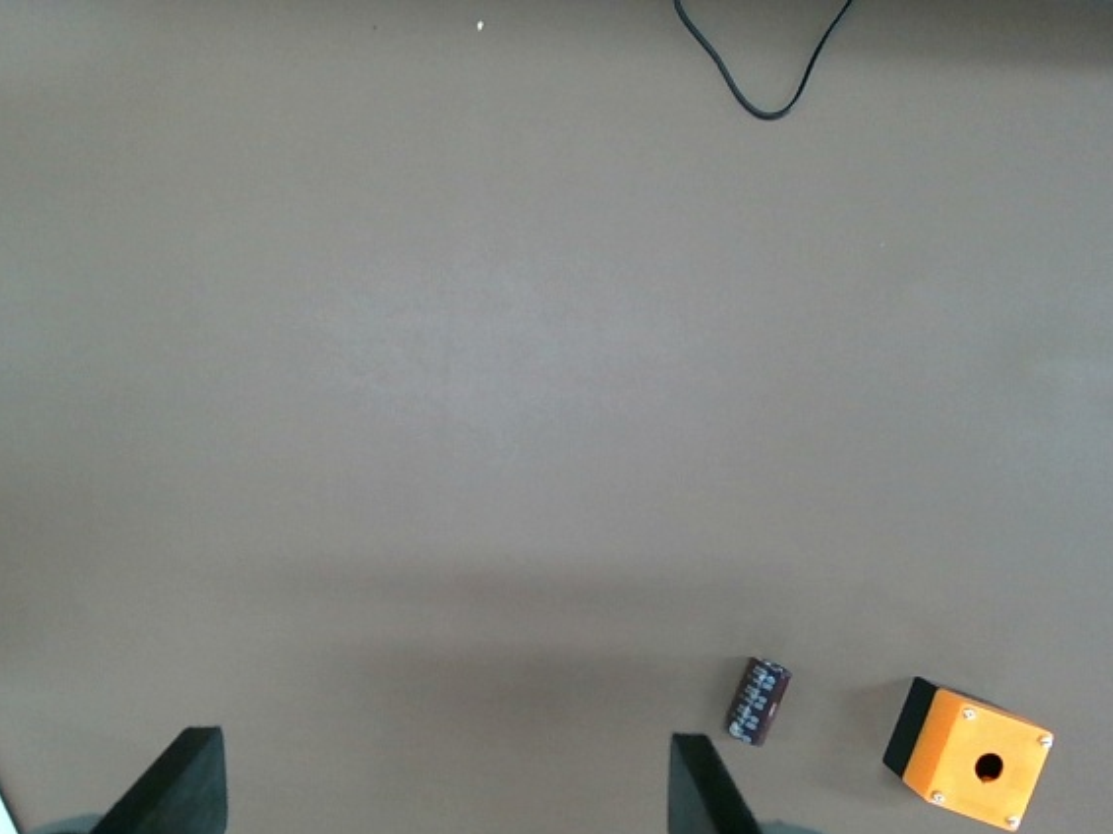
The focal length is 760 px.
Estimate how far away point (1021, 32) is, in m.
0.574
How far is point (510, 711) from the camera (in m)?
0.605
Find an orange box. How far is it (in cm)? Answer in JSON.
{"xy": [972, 756], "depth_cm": 54.4}
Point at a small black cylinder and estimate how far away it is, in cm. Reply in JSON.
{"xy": [760, 701], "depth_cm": 57.9}
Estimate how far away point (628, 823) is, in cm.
61.0
